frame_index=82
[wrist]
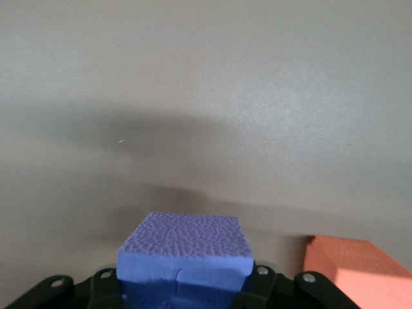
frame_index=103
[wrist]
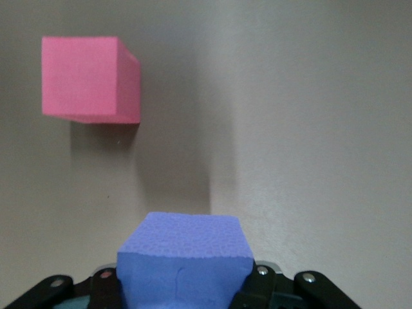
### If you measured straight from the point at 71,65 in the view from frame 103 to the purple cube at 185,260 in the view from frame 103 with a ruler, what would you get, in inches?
6.6

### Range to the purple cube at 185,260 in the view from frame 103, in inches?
4.1

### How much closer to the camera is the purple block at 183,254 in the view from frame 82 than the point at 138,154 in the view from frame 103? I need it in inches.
5.6

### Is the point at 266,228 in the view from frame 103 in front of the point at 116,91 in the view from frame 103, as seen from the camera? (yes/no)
No.

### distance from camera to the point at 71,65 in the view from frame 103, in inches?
7.3

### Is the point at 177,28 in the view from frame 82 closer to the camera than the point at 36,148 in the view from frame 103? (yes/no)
Yes.

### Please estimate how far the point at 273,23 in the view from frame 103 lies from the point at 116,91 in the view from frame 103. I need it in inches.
6.4

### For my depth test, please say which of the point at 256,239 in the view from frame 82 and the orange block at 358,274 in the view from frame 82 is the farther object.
point at 256,239 in the view from frame 82

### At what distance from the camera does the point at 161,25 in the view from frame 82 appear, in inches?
8.3

